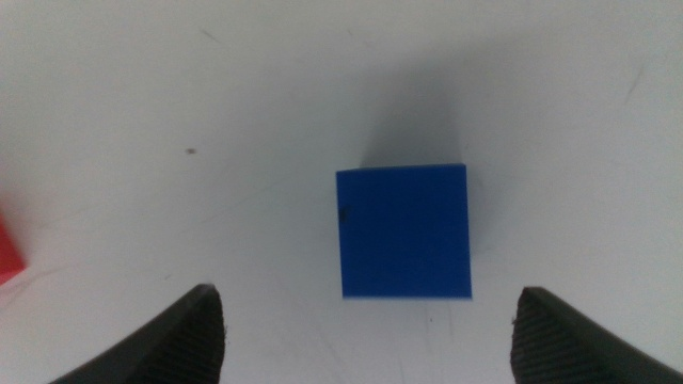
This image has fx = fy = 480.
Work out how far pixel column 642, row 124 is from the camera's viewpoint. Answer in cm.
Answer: 20.7
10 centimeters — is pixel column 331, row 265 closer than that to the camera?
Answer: Nope.
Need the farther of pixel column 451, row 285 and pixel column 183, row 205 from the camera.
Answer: pixel column 183, row 205
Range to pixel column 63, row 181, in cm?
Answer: 26.7
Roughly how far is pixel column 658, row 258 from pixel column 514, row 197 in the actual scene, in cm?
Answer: 6.4
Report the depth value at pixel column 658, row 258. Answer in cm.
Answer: 20.8
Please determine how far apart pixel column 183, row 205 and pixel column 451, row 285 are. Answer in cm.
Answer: 14.7
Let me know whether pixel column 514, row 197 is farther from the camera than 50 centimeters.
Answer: Nope.
